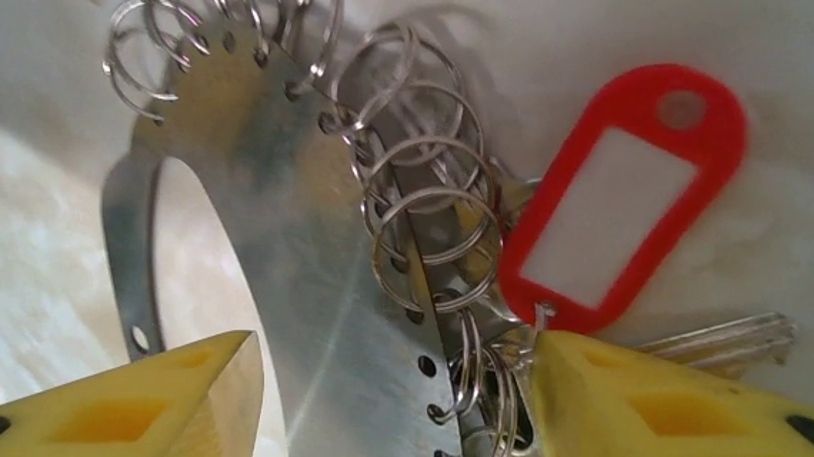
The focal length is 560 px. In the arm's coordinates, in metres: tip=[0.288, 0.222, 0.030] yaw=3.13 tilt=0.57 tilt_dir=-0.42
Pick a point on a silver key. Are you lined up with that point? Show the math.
Silver key: at (730, 337)
Spot straight below the gripper: (428, 327)
Error right in the picture ≈ 0.047 m
Error up in the picture ≈ 0.007 m
Picture right, in the arm's axes = (cos(yaw), sin(yaw)) = (cos(3.13), sin(3.13)) = (-1.000, 0.012)
Picture up, in the arm's axes = (-sin(yaw), cos(yaw)) = (-0.012, -1.000)
Move = error right * picture right + error up * picture up = 0.047 * (-1.000, 0.012) + 0.007 * (-0.012, -1.000) = (-0.047, -0.006) m
Goal = tip + move = (0.288, 0.222) + (-0.047, -0.006) = (0.241, 0.216) m
Length of the move = sqrt((-0.047)^2 + (-0.006)^2) = 0.047 m
Lined up (within 0.02 m)? 0.047 >= 0.02, so no
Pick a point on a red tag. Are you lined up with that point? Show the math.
Red tag: at (623, 204)
Spot straight below the gripper: (428, 327)
Error right in the picture ≈ 0.030 m
Error up in the picture ≈ 0.026 m
Picture right, in the arm's axes = (cos(yaw), sin(yaw)) = (cos(3.13), sin(3.13)) = (-1.000, 0.012)
Picture up, in the arm's axes = (-sin(yaw), cos(yaw)) = (-0.012, -1.000)
Move = error right * picture right + error up * picture up = 0.030 * (-1.000, 0.012) + 0.026 * (-0.012, -1.000) = (-0.030, -0.026) m
Goal = tip + move = (0.288, 0.222) + (-0.030, -0.026) = (0.258, 0.196) m
Length of the move = sqrt((-0.030)^2 + (-0.026)^2) = 0.040 m
Lined up (within 0.02 m)? 0.040 >= 0.02, so no
